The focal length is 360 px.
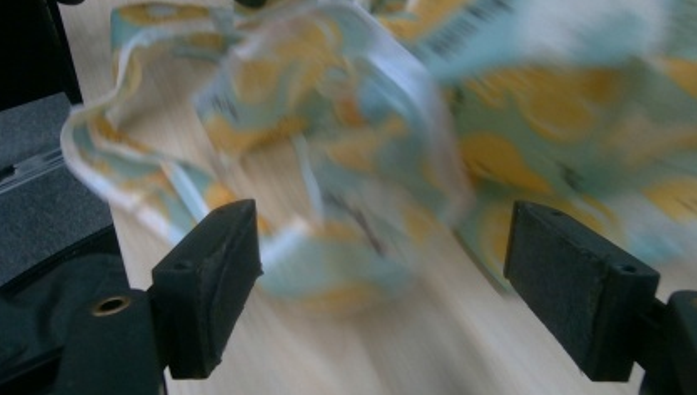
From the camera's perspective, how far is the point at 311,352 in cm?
13.7

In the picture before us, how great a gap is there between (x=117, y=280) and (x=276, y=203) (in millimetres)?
185

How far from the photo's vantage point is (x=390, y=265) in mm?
152

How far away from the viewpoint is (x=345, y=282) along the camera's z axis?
150mm

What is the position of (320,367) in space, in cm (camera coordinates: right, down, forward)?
(-1.0, 6.3, 13.4)

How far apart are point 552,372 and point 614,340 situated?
0.225 ft

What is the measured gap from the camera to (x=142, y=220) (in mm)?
174

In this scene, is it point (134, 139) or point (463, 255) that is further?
point (134, 139)

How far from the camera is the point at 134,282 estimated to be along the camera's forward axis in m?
0.16

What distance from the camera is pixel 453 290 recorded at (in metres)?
0.14

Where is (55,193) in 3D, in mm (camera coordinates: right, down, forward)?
(-739, -11, 911)

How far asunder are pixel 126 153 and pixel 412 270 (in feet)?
0.53

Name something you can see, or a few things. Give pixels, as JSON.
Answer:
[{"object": "blurred cloth", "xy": [371, 121]}]

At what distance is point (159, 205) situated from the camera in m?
0.17

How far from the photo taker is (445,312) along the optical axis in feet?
0.46

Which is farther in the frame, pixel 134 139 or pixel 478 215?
pixel 134 139

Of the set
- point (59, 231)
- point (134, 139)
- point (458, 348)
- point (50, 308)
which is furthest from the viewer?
point (59, 231)

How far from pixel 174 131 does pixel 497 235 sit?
17.6cm
